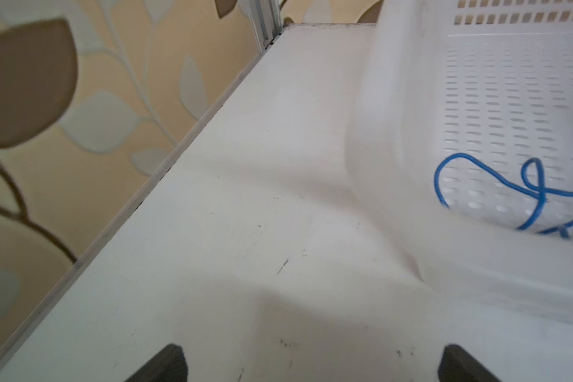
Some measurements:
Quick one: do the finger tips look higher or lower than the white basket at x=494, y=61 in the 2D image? Lower
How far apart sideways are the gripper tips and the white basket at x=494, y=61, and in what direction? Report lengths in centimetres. 17.9 centimetres to the right
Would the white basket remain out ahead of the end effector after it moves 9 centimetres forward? Yes
